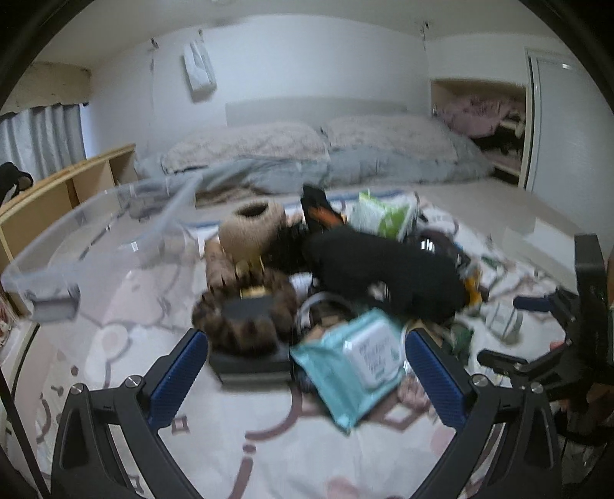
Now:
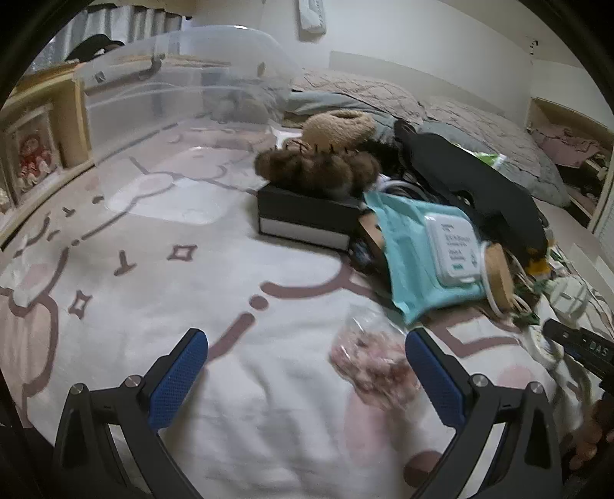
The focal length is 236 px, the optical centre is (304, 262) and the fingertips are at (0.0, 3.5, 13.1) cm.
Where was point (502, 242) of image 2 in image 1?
[422, 316]
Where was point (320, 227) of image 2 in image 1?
[265, 372]
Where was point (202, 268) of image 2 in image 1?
[200, 435]
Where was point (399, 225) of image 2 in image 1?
[324, 365]
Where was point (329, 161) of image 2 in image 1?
[253, 328]
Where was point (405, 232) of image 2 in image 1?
[329, 369]
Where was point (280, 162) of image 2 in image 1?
[211, 332]
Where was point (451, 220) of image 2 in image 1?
[367, 336]
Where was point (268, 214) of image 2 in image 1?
[223, 371]
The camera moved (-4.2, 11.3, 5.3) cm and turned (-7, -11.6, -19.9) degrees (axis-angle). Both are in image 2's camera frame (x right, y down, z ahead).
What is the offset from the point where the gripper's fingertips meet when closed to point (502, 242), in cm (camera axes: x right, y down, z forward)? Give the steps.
Match in image 1: (422, 316)
Lens distortion: too large to triangulate
Estimated depth ~ 18.3 cm
Right of the camera ~ 20.8 cm
Down from the camera ~ -2.2 cm
From the fingertips = (right, down, depth) - fingertips = (20.8, -2.2, 18.3) - (0.0, 3.5, 13.1) = (20.8, -5.7, 5.2) cm
Between the fingers? no
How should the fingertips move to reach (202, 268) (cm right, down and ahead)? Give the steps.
Match in image 1: (200, 435)
Lens distortion: too large to triangulate
Estimated depth ~ 17.7 cm
Right of the camera ~ -8.2 cm
Down from the camera ~ 0.5 cm
From the fingertips = (right, down, depth) - fingertips = (-8.2, 0.5, 17.7) - (0.0, 3.5, 13.1) = (-8.2, -3.0, 4.6) cm
Between the fingers? no
